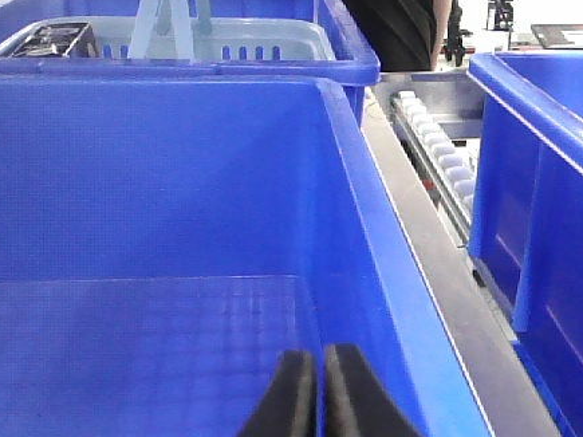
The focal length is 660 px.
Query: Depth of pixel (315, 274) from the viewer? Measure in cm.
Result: Its depth is about 45.1 cm.
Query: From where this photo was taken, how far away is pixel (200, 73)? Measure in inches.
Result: 17.8 in from the camera.
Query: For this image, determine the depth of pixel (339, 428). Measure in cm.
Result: 9.3 cm, roughly.
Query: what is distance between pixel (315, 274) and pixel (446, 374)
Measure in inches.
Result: 10.4 in or so.
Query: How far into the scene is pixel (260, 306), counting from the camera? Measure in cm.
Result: It's 46.8 cm away.
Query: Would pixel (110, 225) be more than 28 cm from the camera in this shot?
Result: Yes.
